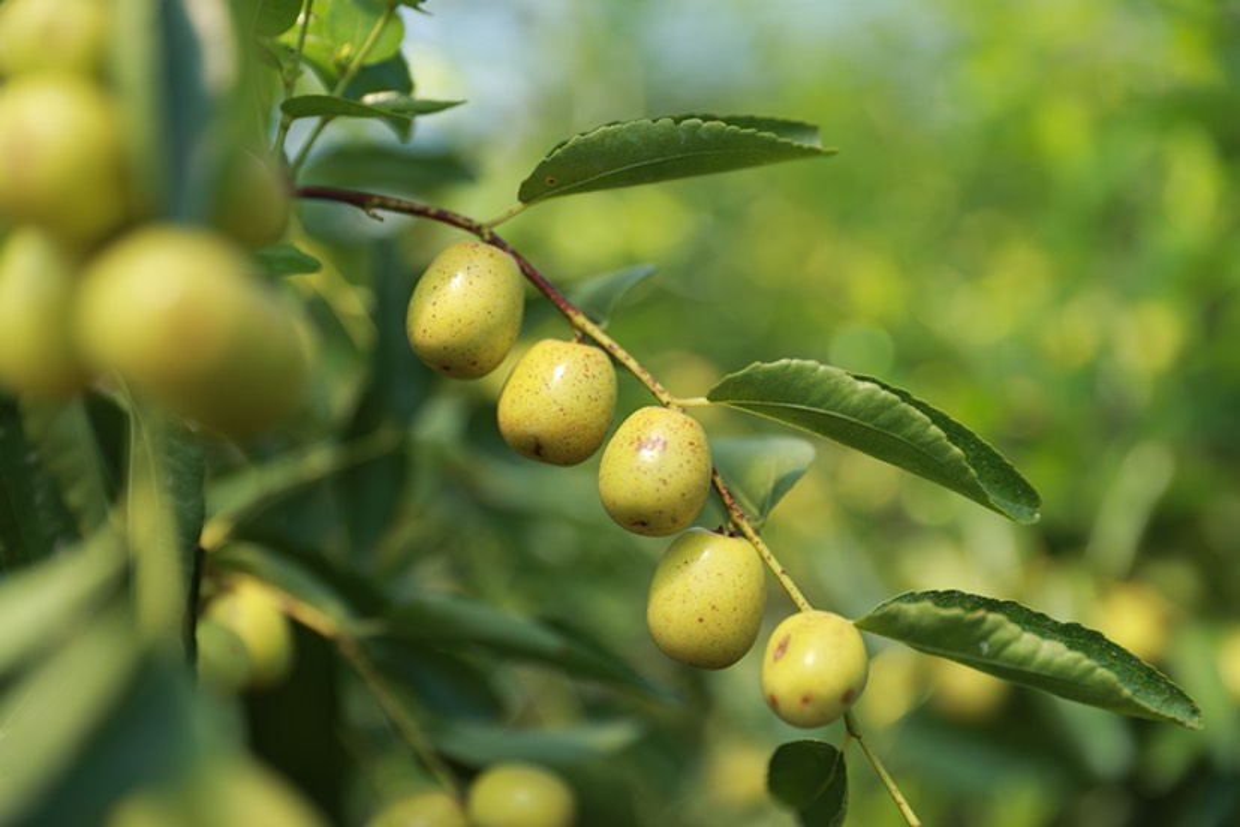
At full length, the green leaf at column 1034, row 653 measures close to 64 mm.
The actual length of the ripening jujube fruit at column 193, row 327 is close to 35 mm.
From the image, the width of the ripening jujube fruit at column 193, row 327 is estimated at 24 mm.
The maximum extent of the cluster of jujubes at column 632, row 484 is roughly 119 mm.
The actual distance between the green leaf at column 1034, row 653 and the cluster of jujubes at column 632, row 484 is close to 81 mm.
